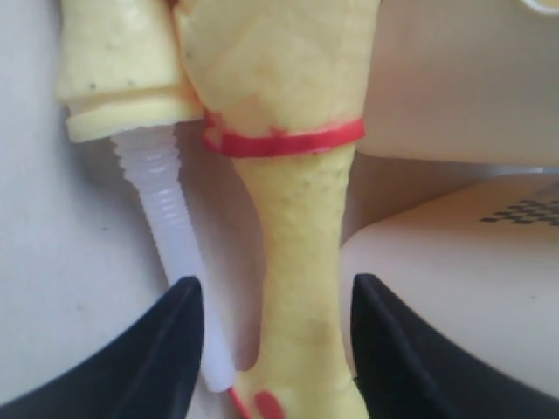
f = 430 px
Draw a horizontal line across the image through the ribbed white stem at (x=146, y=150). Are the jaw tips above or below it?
below
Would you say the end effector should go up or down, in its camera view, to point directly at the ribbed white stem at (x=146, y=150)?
up
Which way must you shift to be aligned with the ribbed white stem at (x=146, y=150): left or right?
left
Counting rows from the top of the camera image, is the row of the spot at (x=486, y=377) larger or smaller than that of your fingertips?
larger
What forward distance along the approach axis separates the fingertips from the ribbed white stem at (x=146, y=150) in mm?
18
